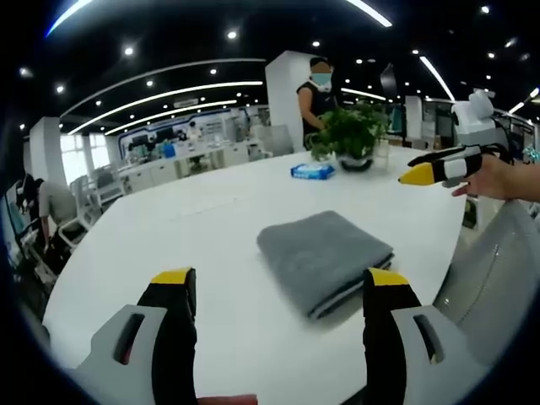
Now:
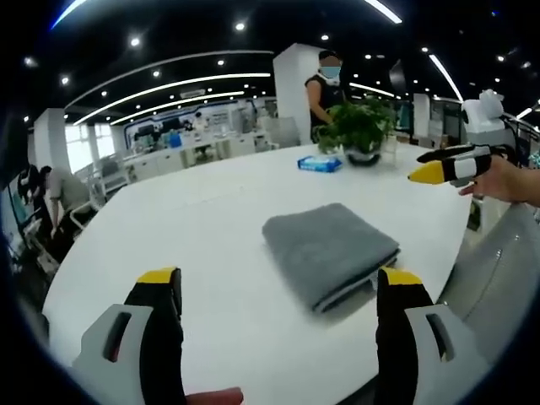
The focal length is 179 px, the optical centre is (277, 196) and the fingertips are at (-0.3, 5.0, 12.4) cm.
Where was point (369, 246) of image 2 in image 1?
[363, 252]
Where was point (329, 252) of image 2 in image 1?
[322, 259]
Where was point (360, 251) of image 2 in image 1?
[353, 258]
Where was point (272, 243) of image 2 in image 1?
[267, 252]
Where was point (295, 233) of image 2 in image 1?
[289, 242]
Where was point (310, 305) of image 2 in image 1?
[305, 312]
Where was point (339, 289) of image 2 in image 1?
[333, 296]
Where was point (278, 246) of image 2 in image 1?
[273, 255]
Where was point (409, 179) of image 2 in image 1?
[400, 181]
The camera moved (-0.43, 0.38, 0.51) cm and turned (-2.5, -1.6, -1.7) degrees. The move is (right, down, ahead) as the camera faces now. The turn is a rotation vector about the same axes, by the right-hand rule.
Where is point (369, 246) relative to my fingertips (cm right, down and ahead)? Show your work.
In image 1: (363, 252)
Lens distortion: too large to triangulate
Depth by eye ~ 22.9 cm
Right of the camera ~ 13.5 cm
Down from the camera ~ 7.3 cm
From the fingertips = (right, down, depth) - fingertips = (13.5, 7.3, 22.9) - (-0.3, 5.0, 12.4) = (13.8, 2.3, 10.5) cm
Would closing now pinch that exact spot? no
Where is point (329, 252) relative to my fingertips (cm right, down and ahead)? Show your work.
In image 1: (322, 259)
Lens distortion: small
Corrected for the turn = (322, 259) rotated by (2.5, 1.6, 1.7) degrees = (325, 252)
Disparity in x = 325 - 329 = -4 px, too small to triangulate
Depth by eye ~ 23.2 cm
Right of the camera ~ 7.2 cm
Down from the camera ~ 7.8 cm
From the fingertips = (right, down, depth) - fingertips = (7.2, 7.8, 23.2) - (-0.3, 5.0, 12.4) = (7.5, 2.8, 10.8) cm
Would closing now pinch that exact spot? no
